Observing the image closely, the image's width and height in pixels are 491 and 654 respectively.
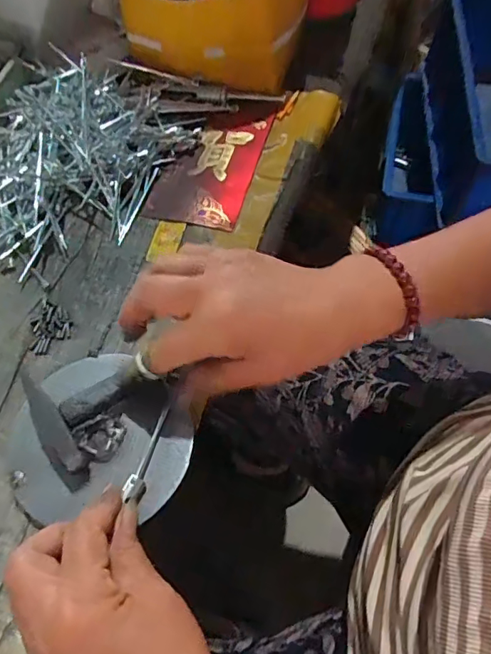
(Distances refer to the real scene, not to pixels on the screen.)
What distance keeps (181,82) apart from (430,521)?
461 millimetres

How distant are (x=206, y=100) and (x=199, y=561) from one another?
643mm

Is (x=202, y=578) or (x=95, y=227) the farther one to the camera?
(x=202, y=578)

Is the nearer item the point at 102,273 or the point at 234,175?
the point at 102,273

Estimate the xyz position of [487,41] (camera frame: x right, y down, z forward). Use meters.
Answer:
(0.411, -0.484, 0.867)

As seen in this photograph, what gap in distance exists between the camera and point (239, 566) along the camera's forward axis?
757 millimetres

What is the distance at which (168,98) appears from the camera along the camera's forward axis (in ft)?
1.635

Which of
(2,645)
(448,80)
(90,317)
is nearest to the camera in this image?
(2,645)

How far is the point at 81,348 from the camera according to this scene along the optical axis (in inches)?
14.66

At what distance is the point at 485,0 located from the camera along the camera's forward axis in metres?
0.835

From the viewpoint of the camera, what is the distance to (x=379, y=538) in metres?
0.387

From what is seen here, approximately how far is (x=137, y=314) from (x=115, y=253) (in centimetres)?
14.4

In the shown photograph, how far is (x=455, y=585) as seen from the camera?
260 mm

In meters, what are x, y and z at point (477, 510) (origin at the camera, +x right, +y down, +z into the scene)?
(0.127, 0.100, 0.263)

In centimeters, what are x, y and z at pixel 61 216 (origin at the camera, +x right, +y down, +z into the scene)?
(-16.7, -10.0, 44.3)

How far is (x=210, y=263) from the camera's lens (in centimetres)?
30.3

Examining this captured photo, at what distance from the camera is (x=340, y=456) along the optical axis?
46.0cm

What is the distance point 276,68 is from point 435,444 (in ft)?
1.289

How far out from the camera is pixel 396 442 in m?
0.440

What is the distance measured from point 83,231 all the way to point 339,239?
1.742ft

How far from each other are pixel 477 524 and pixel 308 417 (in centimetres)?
21.1

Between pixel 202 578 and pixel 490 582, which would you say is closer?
pixel 490 582

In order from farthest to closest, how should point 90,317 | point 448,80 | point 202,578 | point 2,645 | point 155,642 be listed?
point 448,80, point 202,578, point 90,317, point 2,645, point 155,642
